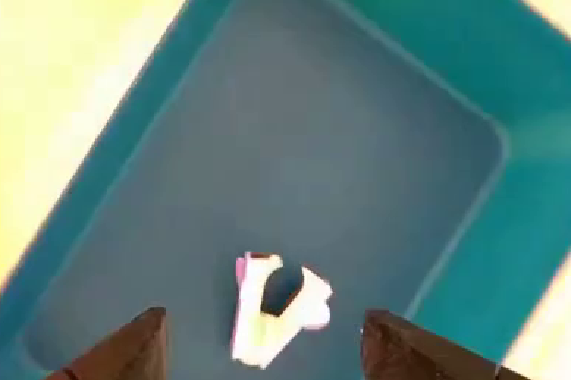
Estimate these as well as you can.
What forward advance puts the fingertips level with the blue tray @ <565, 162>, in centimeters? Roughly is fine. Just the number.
13
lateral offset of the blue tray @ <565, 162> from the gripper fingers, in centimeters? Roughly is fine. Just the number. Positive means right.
+16
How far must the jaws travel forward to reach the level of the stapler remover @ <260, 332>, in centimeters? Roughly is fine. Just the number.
10
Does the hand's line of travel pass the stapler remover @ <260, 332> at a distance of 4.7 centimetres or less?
no
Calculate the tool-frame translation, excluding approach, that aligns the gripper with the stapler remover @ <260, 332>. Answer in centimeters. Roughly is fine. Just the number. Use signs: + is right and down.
+1, +6
